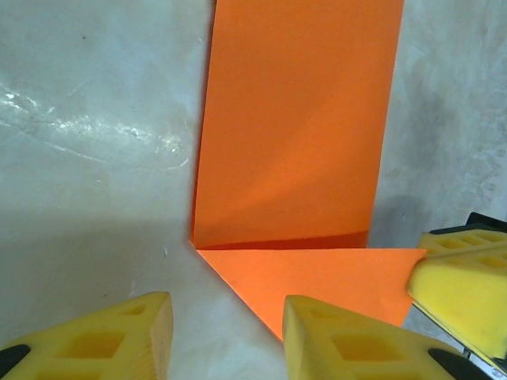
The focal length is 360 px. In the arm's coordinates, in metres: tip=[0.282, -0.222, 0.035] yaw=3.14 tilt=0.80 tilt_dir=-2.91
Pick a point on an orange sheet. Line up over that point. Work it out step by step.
Orange sheet: pixel (307, 31)
Where the gripper would land: (177, 279)
Error right in the image ≈ 0.055 m
Error up in the image ≈ 0.074 m
Image right, in the arm's axes = (cos(yaw), sin(yaw)) = (cos(3.14), sin(3.14)) = (-1.000, 0.002)
Image up, in the arm's axes = (-sin(yaw), cos(yaw)) = (-0.002, -1.000)
Move = error right × image right + error up × image up = 0.055 × (-1.000, 0.002) + 0.074 × (-0.002, -1.000) = (-0.055, -0.074) m
Goal = tip + move = (0.282, -0.222) + (-0.055, -0.074) = (0.227, -0.296) m
Length of the move = √((-0.055)² + (-0.074)²) = 0.092 m
Lined up to begin with (within 0.02 m)? 0.092 ≥ 0.02, so no
